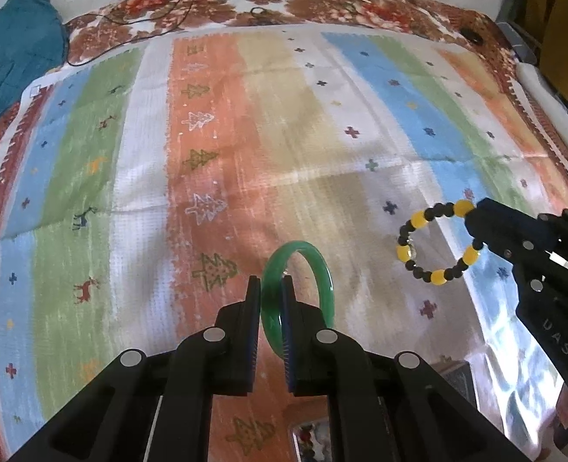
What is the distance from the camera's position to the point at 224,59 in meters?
0.38

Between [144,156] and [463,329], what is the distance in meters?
0.41

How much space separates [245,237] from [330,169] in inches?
4.83

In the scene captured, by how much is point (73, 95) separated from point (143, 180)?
1.029ft

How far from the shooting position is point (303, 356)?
0.247 feet

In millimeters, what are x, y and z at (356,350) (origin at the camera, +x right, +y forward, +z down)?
(22, 72, 36)

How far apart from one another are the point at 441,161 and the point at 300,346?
0.35m

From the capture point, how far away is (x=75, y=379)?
0.543 ft

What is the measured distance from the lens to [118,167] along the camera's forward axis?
0.27 metres

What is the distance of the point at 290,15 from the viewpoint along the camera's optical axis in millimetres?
498

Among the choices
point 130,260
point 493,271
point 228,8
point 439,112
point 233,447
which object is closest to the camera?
point 233,447

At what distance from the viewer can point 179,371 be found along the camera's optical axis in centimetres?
6.1

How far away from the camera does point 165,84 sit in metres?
0.34

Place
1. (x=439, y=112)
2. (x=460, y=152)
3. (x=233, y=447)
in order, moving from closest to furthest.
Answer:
(x=233, y=447) < (x=460, y=152) < (x=439, y=112)

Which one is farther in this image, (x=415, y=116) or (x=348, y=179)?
(x=415, y=116)

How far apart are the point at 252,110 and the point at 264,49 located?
0.614 ft

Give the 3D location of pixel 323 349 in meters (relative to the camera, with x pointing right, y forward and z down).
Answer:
(0.012, 0.074, 0.035)

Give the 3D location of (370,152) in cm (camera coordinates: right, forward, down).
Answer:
(10.8, 30.8, -9.6)

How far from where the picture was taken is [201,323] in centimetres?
21.2

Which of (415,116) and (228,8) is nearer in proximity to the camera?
(415,116)

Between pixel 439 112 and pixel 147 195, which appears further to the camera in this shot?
pixel 439 112

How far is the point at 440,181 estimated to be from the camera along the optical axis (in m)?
0.30

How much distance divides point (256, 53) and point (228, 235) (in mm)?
350
